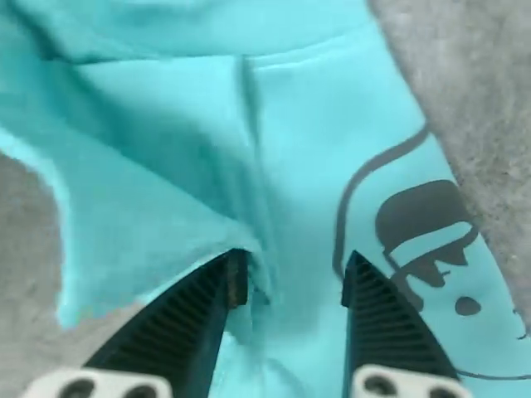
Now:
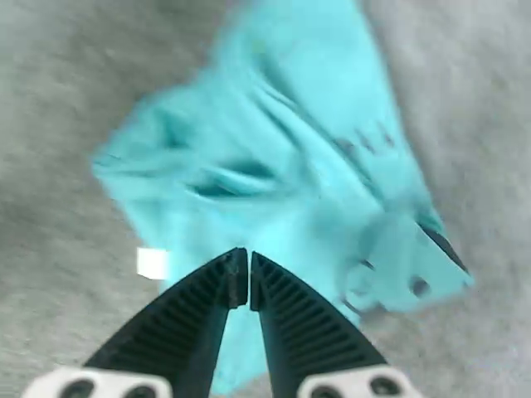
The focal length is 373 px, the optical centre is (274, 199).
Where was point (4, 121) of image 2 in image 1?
out of view
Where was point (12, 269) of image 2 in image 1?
out of view
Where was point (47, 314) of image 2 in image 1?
[24, 383]
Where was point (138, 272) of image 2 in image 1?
hidden
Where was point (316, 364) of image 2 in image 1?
on the gripper
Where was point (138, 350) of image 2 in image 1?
on the gripper
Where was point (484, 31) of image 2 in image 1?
out of view
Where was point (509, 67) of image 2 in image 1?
out of view
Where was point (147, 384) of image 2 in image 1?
on the gripper
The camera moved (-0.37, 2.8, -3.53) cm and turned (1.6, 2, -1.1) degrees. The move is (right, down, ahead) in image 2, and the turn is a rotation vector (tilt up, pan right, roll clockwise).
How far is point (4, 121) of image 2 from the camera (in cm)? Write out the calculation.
Match in image 1: out of view, so can't triangulate
Estimated depth: about 17.2 cm
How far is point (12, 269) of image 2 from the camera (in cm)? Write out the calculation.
Match in image 1: out of view, so can't triangulate
Estimated depth: about 19.9 cm
